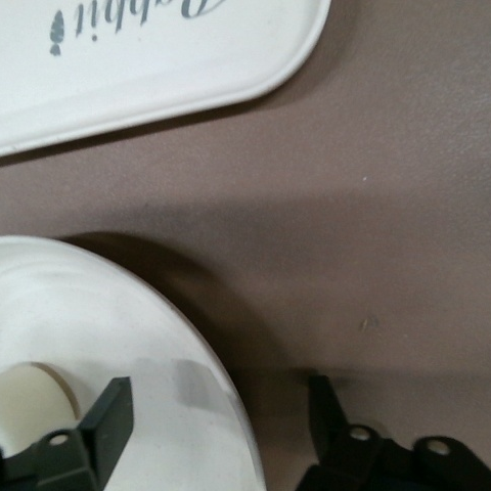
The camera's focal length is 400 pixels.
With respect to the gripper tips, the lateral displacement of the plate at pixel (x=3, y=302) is 4.3 inches to the left.
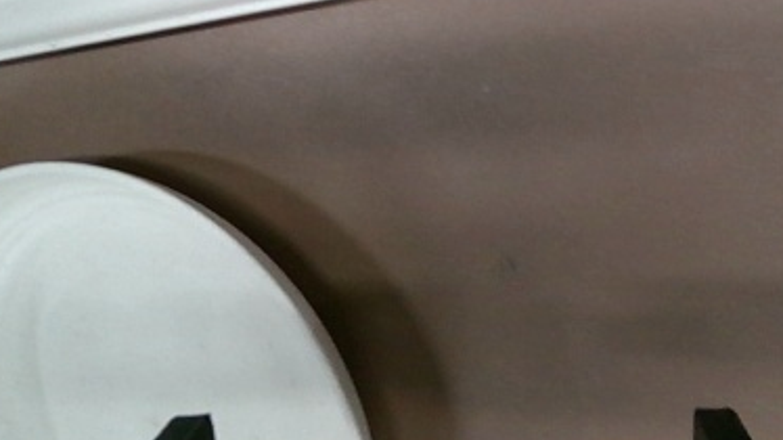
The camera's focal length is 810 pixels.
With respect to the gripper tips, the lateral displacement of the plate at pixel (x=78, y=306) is 5.6 inches to the left.
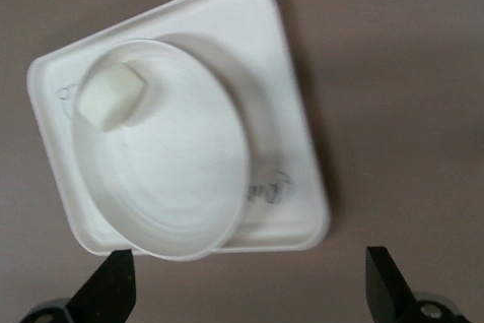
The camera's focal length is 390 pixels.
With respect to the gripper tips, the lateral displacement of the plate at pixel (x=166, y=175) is 3.6 inches to the left.
